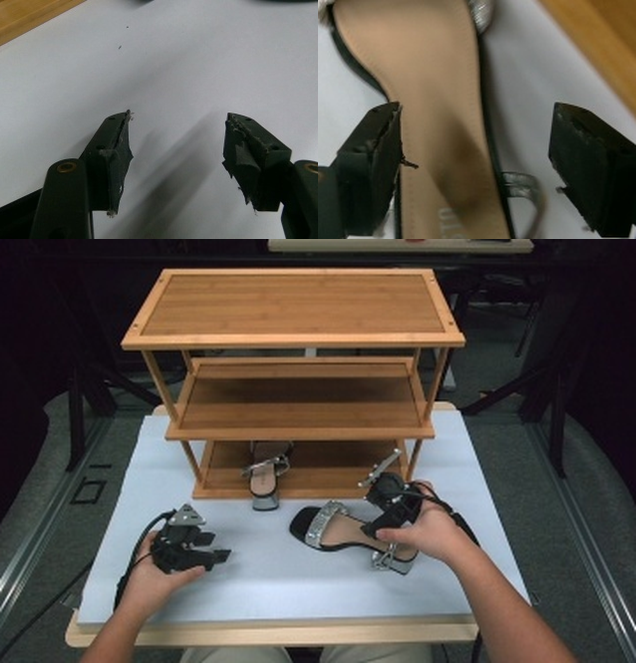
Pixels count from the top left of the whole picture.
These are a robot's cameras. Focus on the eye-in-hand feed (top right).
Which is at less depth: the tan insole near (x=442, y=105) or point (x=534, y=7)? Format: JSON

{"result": "tan insole near (x=442, y=105)"}

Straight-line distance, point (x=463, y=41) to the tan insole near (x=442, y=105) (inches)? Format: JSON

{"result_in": 1.6}

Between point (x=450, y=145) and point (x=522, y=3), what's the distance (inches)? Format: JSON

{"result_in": 4.2}

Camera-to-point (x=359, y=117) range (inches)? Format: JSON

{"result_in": 6.7}

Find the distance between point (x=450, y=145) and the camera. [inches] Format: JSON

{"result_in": 5.5}

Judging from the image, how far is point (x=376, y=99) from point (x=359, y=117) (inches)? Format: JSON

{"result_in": 0.6}

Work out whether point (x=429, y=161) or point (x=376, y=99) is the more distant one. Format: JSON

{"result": "point (x=376, y=99)"}

